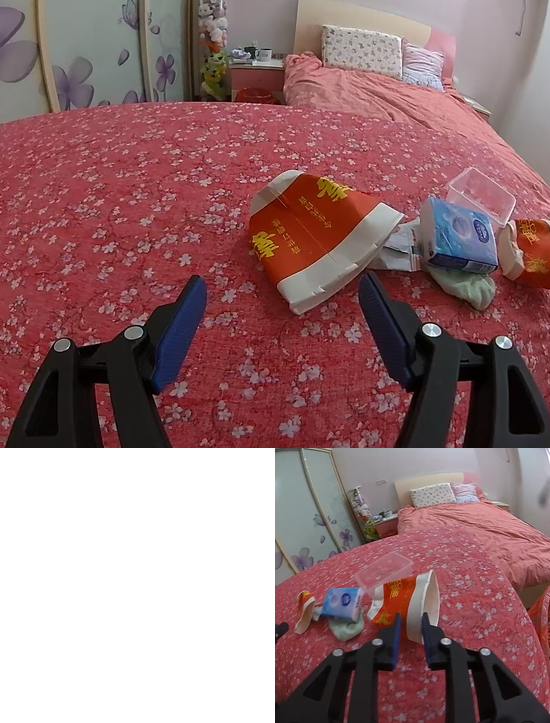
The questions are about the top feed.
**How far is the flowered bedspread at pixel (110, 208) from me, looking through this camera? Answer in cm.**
20.9 centimetres

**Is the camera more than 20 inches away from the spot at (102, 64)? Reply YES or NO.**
YES

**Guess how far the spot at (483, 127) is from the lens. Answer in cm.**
131.0 centimetres

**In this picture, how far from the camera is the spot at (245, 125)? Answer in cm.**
33.7 centimetres

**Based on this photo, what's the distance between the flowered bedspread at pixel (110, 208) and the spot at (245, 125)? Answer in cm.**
20.5 centimetres

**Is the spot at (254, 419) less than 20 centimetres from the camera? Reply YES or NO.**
YES

